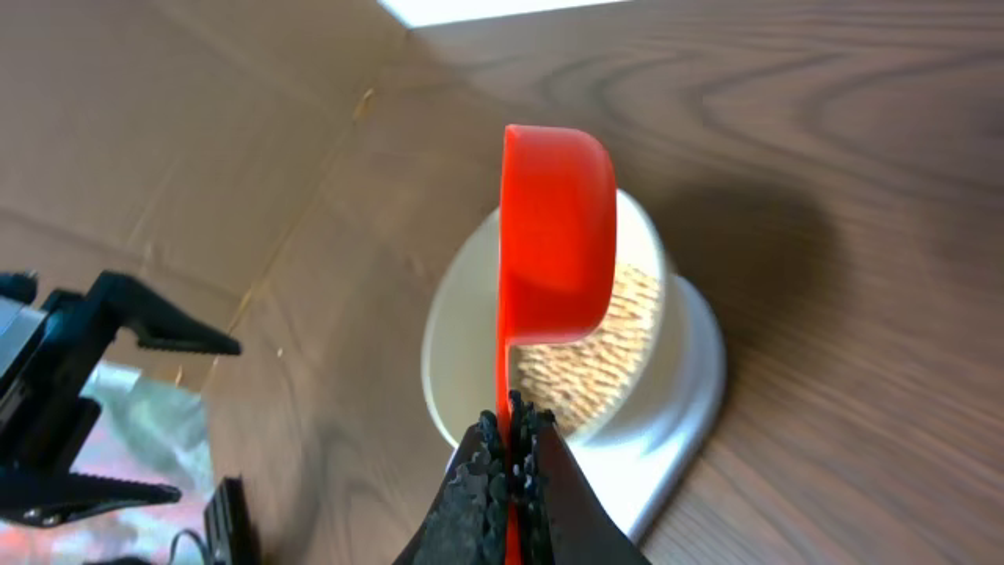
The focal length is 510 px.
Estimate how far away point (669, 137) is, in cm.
39.8
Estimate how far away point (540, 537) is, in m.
0.062
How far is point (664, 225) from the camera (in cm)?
36.9
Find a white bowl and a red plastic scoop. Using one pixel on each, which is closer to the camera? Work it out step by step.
White bowl: pixel (458, 344), depth ≈ 34.5 cm
Red plastic scoop: pixel (559, 187), depth ≈ 10.6 cm
Compare the depths: 10.6 < 34.5
Answer: red plastic scoop
